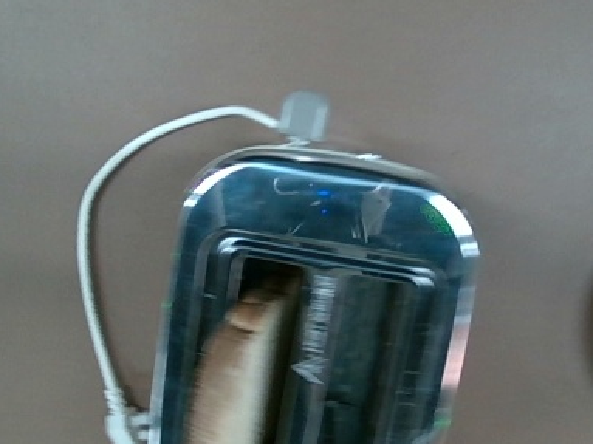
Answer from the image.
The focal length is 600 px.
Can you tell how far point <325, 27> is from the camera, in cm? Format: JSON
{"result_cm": 45.7}
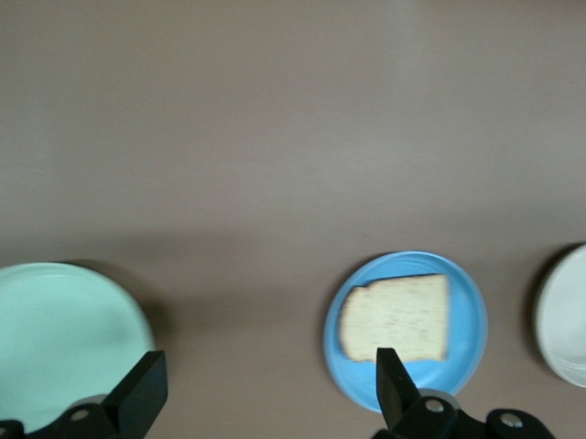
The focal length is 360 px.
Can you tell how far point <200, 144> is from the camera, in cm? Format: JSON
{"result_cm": 38.9}
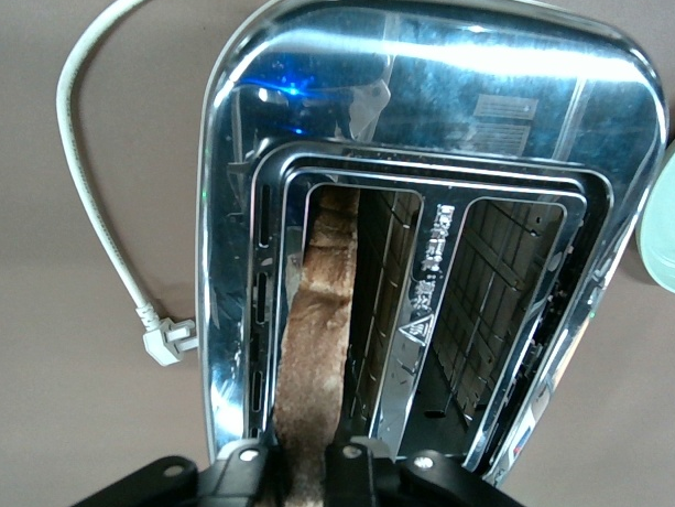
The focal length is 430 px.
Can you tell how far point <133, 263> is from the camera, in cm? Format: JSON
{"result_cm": 32.9}
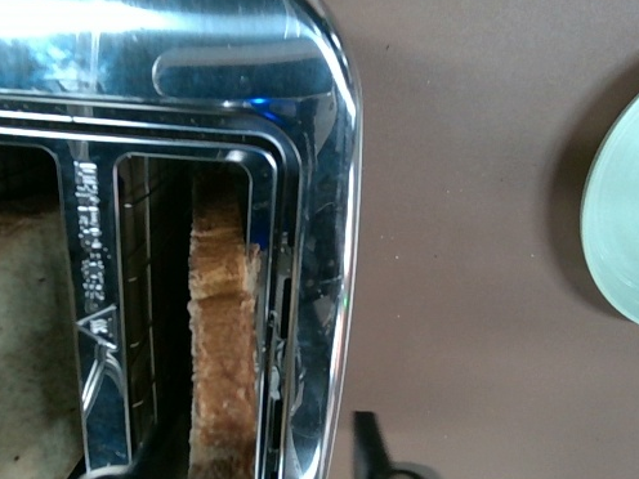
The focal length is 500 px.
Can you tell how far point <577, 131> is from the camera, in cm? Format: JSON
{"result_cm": 31.9}
